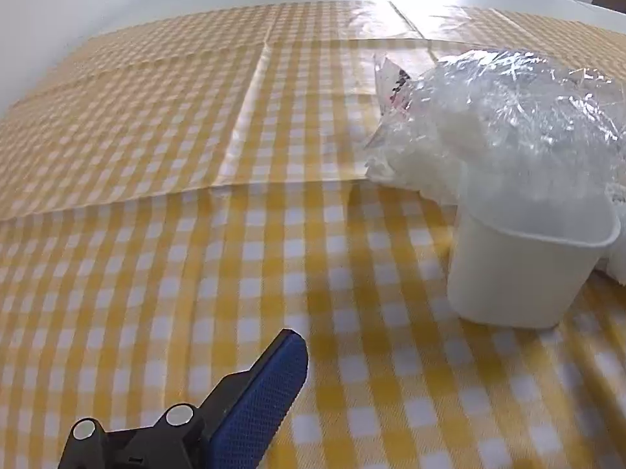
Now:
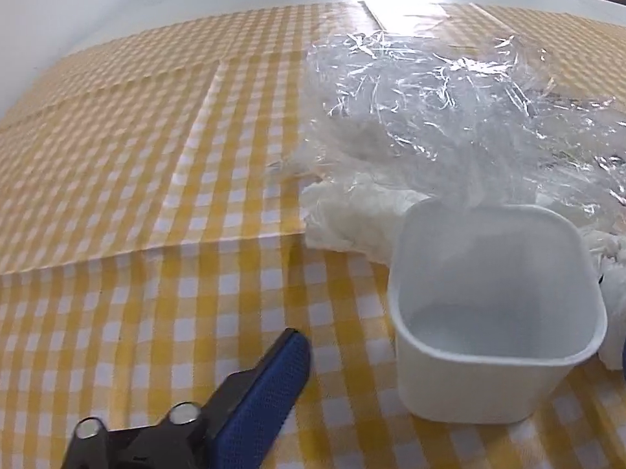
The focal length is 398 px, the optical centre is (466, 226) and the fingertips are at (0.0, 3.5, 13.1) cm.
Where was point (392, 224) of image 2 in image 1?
[446, 168]
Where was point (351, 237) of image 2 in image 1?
[408, 178]
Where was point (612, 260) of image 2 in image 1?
[621, 201]
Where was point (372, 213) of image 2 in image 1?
[429, 159]
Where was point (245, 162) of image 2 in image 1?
[300, 125]
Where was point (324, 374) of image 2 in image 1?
[383, 286]
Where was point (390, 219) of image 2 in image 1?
[444, 164]
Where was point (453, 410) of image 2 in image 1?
[494, 314]
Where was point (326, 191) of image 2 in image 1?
[388, 141]
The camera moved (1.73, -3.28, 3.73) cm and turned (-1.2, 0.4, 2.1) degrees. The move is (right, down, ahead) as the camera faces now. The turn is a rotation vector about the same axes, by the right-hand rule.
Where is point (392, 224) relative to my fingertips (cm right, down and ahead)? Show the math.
Same point in image 1: (446, 168)
Lens distortion: small
Corrected for the turn = (446, 168) rotated by (1.2, -0.4, -2.1) degrees = (441, 160)
Shift in y = 160 - 224 = -64 px
Pixels from centre = 160 - 226 = -66 px
Depth = (focal length · move down - pixels from centre · move ahead) / shift = (398 · (-3.28) - (-66) · 3.73) / (-64) = (-1305.44 - (-246.18)) / (-64) = -1059.26 / (-64) = 16.6 cm
Right of the camera = (x - centre x) · depth / focal length = (392 - 466) · 16.6 / 398 = -3.1 cm
Down from the camera = (y - centre y) · depth / focal length = (224 - 226) · 16.6 / 398 = -0.1 cm
From the fingertips = (right, down, depth) - fingertips = (-3.1, -0.1, 16.6) - (0.0, 3.5, 13.1) = (-3.1, -3.6, 3.5) cm
Between the fingers? no
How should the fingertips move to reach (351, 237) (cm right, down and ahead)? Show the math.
Same point in image 1: (408, 178)
Lens distortion: small
Corrected for the turn = (408, 178) rotated by (1.2, -0.4, -2.1) degrees = (403, 172)
Shift in y = 172 - 237 = -65 px
Pixels from centre = 172 - 226 = -54 px
Depth = (focal length · move down - pixels from centre · move ahead) / shift = (398 · (-3.28) - (-54) · 3.73) / (-65) = (-1305.44 - (-201.42)) / (-65) = -1104.02 / (-65) = 17.0 cm
Right of the camera ≈ -5.1 cm
Down from the camera ≈ 0.5 cm
From the fingertips = (right, down, depth) - fingertips = (-5.1, 0.5, 17.0) - (0.0, 3.5, 13.1) = (-5.1, -3.0, 3.9) cm
Between the fingers? no
